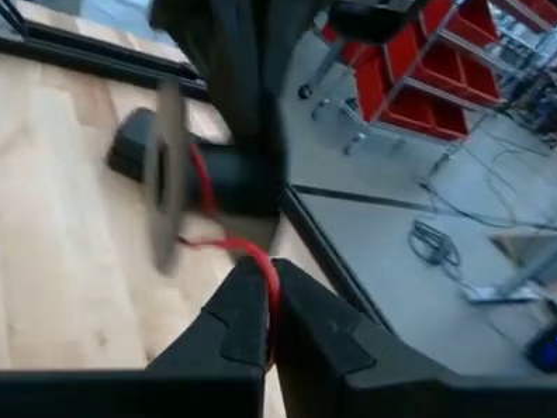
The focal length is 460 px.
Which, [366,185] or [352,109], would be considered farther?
[352,109]

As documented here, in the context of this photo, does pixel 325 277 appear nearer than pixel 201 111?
Yes

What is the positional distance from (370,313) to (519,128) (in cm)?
585.5

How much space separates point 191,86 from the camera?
65.4 cm

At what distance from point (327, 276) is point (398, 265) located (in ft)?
6.22

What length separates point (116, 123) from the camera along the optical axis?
19.93 inches

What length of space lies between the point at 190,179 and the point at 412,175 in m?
3.49

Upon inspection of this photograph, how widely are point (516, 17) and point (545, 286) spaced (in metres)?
1.71

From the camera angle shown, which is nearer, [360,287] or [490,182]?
[360,287]

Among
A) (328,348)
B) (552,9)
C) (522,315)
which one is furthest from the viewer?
(552,9)

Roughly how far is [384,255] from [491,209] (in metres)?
1.90

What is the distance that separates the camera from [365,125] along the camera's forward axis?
3.15 meters

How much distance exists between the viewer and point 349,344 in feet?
0.22

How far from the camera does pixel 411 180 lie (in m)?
3.35

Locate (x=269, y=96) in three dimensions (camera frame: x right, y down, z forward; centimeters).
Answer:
(-0.4, -3.9, 15.9)

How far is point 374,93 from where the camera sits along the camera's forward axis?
309.1 cm

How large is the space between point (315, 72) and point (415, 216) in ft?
4.62

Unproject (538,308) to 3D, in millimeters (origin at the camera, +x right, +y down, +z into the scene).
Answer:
(1462, 566, 2776)

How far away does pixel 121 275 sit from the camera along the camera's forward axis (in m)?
0.35

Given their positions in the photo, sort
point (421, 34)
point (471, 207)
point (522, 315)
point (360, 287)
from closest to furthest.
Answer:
point (360, 287)
point (522, 315)
point (421, 34)
point (471, 207)

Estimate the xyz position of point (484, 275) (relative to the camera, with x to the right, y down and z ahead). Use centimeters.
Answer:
(115.6, 37.3, 273.4)

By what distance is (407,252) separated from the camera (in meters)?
2.47

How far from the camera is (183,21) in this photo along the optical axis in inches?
7.19
